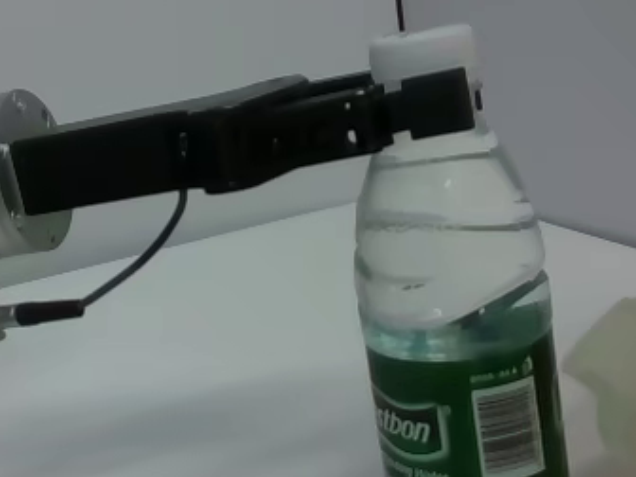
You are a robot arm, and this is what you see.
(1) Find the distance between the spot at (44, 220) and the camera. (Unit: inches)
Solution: About 15.3 in
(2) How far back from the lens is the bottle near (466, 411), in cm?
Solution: About 35.3 cm
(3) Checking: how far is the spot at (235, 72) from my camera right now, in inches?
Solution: About 34.4 in
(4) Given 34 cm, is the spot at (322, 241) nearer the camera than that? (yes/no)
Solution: No
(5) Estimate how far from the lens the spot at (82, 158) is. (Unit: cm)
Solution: About 36.1 cm
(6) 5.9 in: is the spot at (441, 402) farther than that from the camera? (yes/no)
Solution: Yes
